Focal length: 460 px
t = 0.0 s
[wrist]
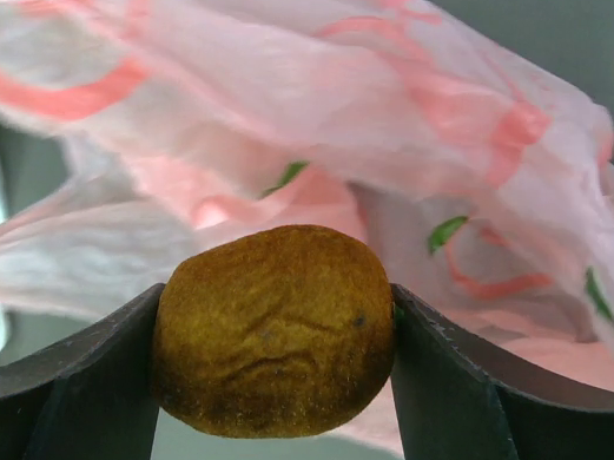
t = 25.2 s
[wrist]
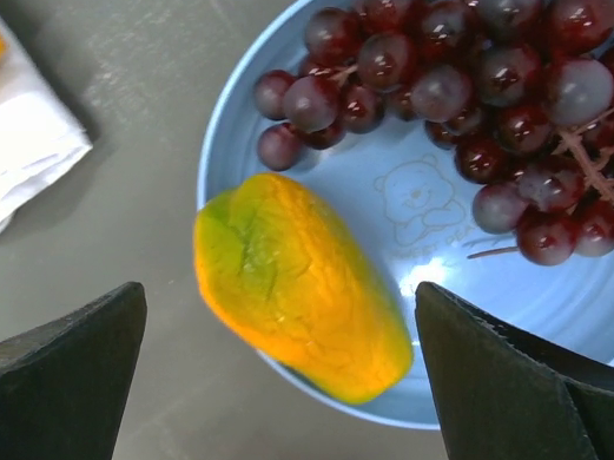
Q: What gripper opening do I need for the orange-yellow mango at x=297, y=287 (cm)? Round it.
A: 6
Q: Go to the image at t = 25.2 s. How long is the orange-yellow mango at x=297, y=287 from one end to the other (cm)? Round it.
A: 10
